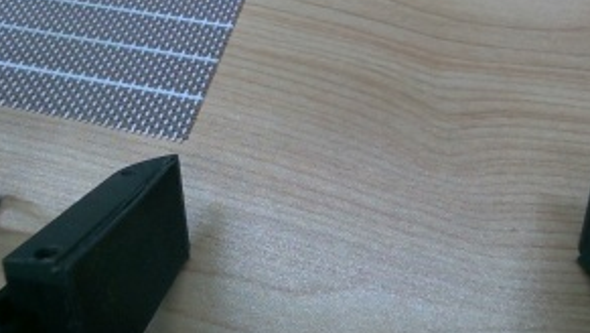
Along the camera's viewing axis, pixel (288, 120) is 5 inches out.
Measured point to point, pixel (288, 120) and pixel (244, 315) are 2 inches apart.
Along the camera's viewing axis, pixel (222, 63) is 5 inches out.
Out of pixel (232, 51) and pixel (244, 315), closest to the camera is pixel (244, 315).
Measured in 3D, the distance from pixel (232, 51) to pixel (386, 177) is 2 inches.
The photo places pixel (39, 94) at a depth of 5 inches.
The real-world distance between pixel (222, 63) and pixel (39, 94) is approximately 2 inches.
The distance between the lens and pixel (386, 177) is 4 inches.
